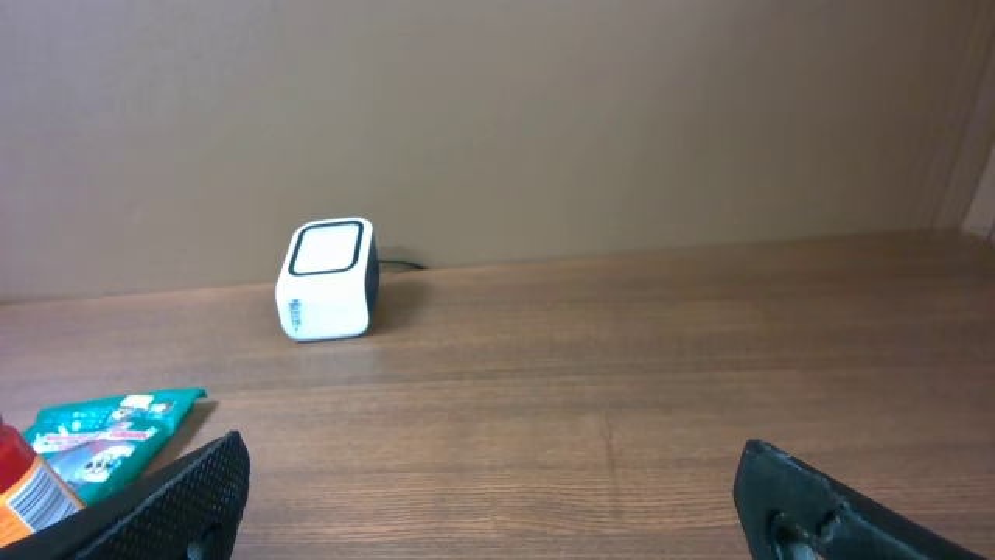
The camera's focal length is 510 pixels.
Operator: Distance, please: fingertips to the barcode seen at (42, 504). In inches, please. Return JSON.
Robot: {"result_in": 9.0}
